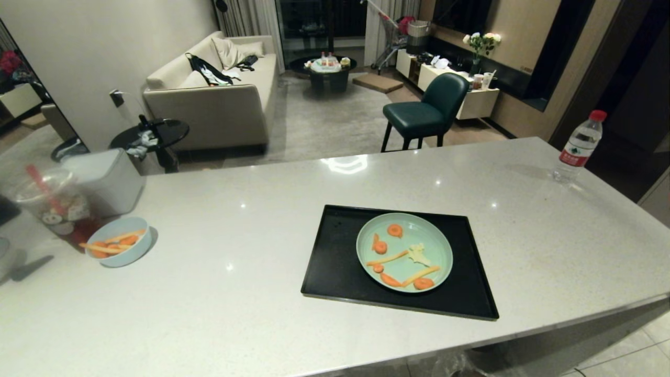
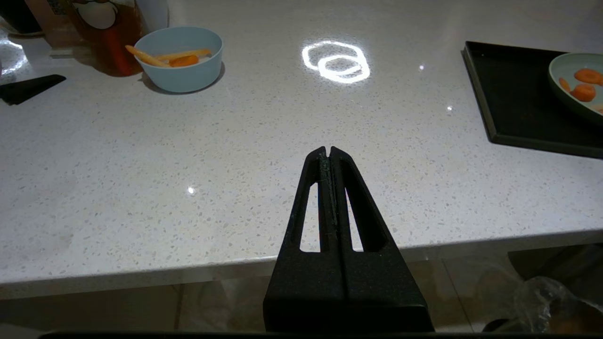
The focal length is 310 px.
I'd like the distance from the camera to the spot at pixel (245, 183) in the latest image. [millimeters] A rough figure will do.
308
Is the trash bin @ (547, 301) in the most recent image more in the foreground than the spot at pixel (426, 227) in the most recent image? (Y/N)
N
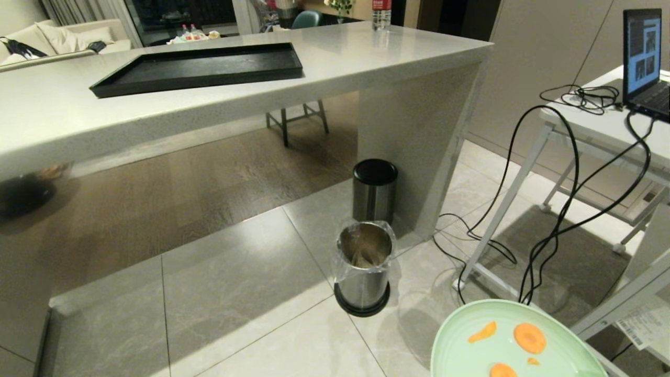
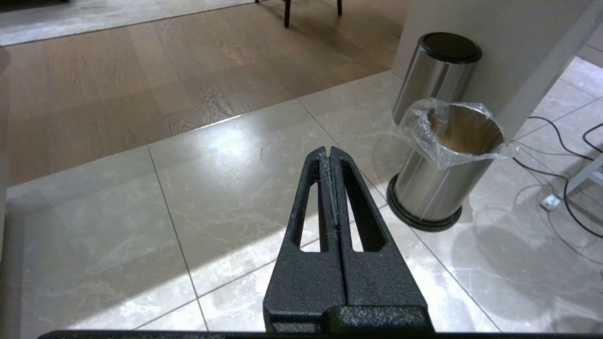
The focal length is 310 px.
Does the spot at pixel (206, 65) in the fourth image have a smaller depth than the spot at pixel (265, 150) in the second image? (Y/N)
N
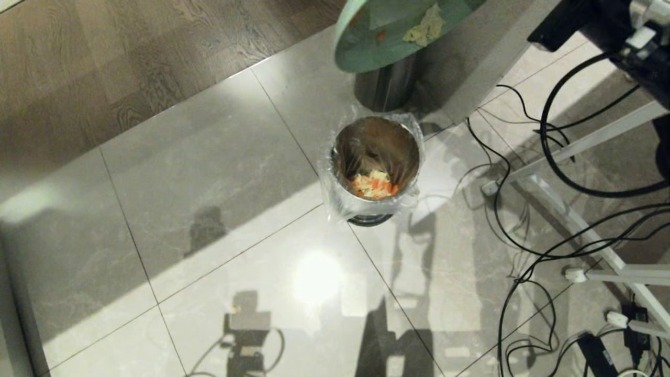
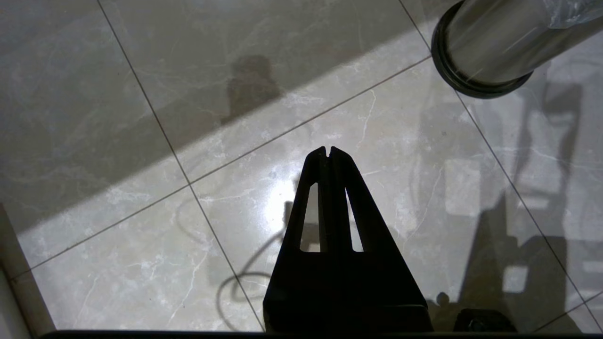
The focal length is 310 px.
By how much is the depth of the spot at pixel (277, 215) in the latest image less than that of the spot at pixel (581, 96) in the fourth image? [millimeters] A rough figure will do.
687
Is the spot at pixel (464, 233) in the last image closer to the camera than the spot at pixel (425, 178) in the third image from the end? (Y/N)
Y
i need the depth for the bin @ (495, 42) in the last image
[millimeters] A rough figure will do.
506
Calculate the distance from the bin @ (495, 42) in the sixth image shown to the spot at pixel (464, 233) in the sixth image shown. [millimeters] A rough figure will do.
360
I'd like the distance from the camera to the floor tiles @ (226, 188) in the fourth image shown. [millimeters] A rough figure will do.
944
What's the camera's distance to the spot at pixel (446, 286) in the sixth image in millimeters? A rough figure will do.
608
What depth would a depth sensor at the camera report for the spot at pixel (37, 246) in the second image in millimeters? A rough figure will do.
258
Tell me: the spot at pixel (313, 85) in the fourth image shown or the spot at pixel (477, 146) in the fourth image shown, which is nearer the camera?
spot at pixel (477, 146) in the fourth image shown
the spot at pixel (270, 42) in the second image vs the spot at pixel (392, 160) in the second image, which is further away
spot at pixel (270, 42) in the second image
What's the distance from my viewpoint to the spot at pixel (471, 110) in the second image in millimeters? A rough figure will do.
398
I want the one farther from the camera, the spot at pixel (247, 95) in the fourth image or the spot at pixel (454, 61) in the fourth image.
spot at pixel (247, 95) in the fourth image
